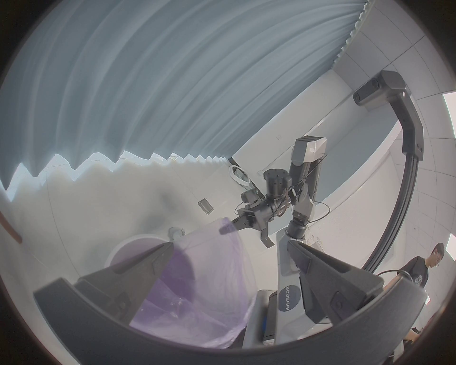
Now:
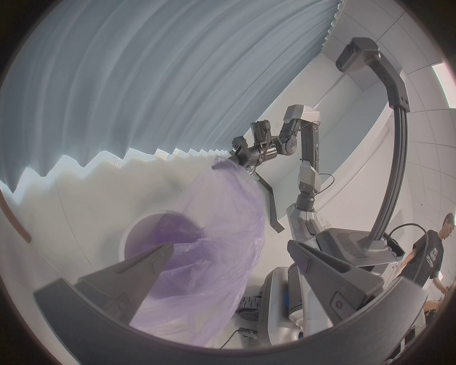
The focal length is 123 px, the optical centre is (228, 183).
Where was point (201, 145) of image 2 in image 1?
[200, 151]
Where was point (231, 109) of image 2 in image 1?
[234, 118]
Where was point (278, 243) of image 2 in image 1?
[266, 258]
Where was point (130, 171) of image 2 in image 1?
[122, 175]
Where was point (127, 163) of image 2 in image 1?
[121, 166]
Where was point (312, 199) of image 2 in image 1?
[304, 228]
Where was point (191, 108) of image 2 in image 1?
[192, 116]
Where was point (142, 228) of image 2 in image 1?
[126, 252]
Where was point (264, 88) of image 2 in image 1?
[270, 100]
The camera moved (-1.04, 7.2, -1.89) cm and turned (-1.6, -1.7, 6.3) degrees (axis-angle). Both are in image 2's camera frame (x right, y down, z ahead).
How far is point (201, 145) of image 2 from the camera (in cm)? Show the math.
Match in image 1: (200, 151)
Lens distortion: small
Corrected for the turn = (200, 151) rotated by (1.6, 1.7, -6.3) degrees = (200, 151)
Shift in y = 151 - 145 = 6 px, too small to triangulate
Estimated depth ≈ 122.1 cm
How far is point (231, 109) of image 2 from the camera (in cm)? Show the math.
Match in image 1: (234, 118)
Lens distortion: too large to triangulate
Estimated depth ≈ 105.7 cm
